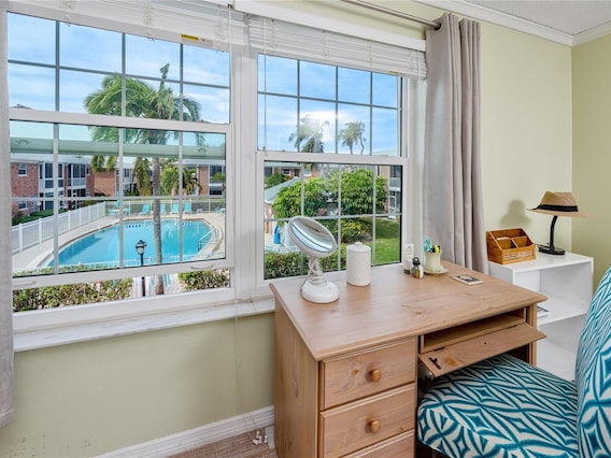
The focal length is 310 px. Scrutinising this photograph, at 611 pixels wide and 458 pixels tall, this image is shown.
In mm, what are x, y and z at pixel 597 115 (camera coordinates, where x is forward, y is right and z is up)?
(2200, 2114, 821)

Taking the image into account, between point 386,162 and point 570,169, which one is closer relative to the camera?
point 386,162

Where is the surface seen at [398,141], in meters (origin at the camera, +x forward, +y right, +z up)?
(1.92, 0.58, 0.55)

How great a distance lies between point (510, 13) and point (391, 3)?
0.90 m

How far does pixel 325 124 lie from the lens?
1720 mm

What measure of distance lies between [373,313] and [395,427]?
0.36m

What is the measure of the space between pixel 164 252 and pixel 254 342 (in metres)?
0.61

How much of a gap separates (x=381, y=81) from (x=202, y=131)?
3.59 feet

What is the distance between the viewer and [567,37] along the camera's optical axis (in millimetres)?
2265

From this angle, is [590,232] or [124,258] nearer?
[124,258]

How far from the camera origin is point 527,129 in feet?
7.15

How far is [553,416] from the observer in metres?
0.95

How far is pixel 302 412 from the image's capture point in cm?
103

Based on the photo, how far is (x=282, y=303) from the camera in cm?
122

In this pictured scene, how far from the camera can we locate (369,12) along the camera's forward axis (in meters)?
1.67

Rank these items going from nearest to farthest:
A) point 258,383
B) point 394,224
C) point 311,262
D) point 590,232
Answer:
point 311,262 < point 258,383 < point 394,224 < point 590,232

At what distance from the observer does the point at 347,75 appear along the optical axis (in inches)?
69.2

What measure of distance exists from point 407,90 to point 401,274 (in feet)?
3.72

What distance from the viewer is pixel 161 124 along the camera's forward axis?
1.40 meters

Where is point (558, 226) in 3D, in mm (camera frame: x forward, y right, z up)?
(2398, 1993, 22)

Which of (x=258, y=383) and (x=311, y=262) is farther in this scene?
(x=258, y=383)

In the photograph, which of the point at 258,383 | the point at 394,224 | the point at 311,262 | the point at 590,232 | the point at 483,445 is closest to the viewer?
the point at 483,445

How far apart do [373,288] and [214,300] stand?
0.77 metres
